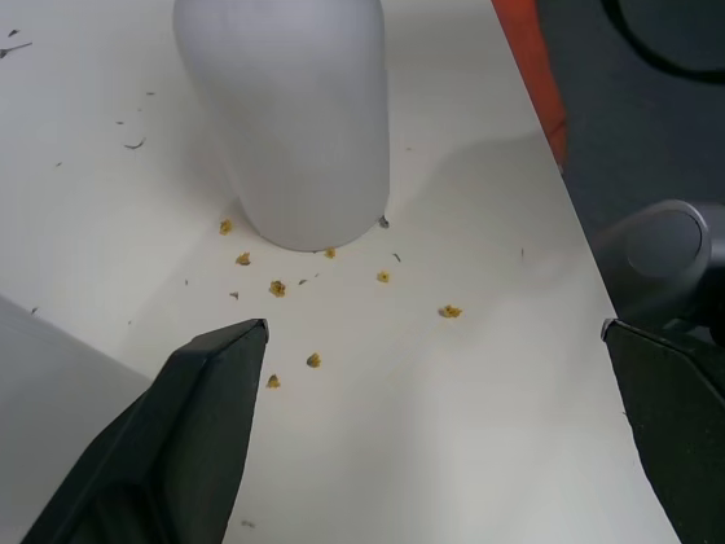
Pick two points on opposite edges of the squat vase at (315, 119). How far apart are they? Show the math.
Real size ~ 6.9 cm
Endpoints: (212, 119), (387, 119)
Size in the image = 387 - 212 = 175 px
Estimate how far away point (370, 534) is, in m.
0.180
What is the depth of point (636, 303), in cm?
38.2
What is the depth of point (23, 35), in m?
0.346
